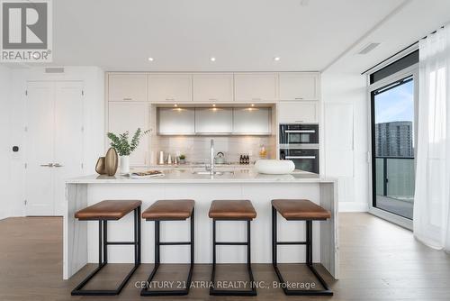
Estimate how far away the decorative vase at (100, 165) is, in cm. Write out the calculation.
Edges: (100, 156), (100, 174)
Real size ≈ 18.7 cm
Apparent size = 174 - 156 = 18 px
Focal length ≈ 250 px
Depth = focal length · real size / apparent size = 250 · 18.7 / 18 = 259.7 cm
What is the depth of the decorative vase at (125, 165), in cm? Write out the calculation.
Edges: (124, 155), (124, 174)
Real size ≈ 21.0 cm
Apparent size = 174 - 155 = 19 px
Depth = focal length · real size / apparent size = 250 · 21.0 / 19 = 276.3 cm
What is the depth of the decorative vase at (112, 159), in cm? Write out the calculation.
Edges: (112, 147), (110, 176)
Real size ≈ 28.8 cm
Apparent size = √((112 - 110)² + (176 - 147)²) = 29 px
Depth = focal length · real size / apparent size = 250 · 28.8 / 29 = 248.3 cm
